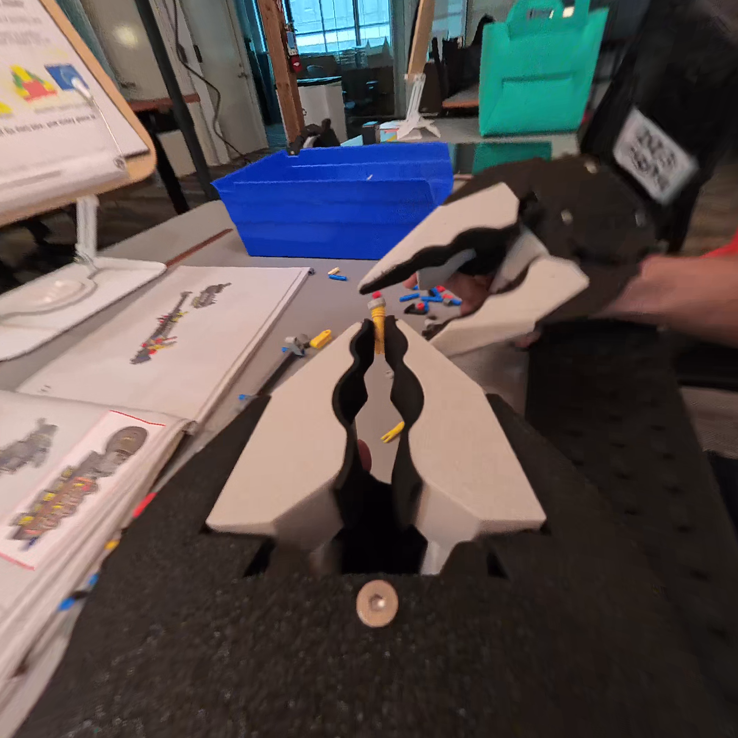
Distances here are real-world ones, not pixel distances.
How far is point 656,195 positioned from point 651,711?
216 millimetres

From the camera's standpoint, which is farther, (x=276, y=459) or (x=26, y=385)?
(x=26, y=385)

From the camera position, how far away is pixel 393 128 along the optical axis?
1.332 metres

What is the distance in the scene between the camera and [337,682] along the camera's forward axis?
4.3cm

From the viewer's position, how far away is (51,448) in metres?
0.250

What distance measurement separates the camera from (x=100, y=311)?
16.74 inches

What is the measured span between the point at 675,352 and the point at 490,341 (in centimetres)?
23.3

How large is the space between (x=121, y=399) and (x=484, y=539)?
1.064ft

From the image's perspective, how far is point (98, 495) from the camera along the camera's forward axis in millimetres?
223

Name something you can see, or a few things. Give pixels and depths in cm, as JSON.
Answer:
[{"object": "open instruction booklet", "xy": [175, 333], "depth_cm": 36.5}, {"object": "small yellow pin", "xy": [378, 324], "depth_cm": 14.0}, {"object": "worktop", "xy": [328, 294], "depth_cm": 40.4}, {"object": "blue bin", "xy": [337, 199], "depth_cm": 41.5}]

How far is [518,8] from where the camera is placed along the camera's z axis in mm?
858

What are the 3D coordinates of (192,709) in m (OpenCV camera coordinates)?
(-0.021, 0.040, 0.042)

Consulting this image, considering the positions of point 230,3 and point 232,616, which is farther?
point 230,3

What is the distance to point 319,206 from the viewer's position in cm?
42.8

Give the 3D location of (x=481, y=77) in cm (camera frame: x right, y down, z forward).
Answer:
(35.6, -91.0, 103.8)

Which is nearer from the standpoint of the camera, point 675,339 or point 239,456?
point 239,456

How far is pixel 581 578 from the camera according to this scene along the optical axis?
55 millimetres

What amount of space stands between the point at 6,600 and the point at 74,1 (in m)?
5.011
